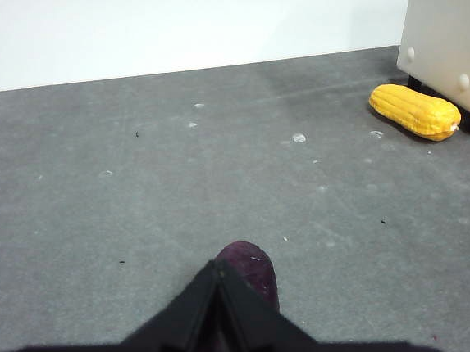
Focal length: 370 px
### the 3d offset from hand to the yellow bumpy corn cob in hand frame
A rough figure will do. Reply in plain English.
The fingertips will meet the yellow bumpy corn cob after a gripper-frame move of 0.23 metres right, 0.01 metres up and 0.30 metres forward.

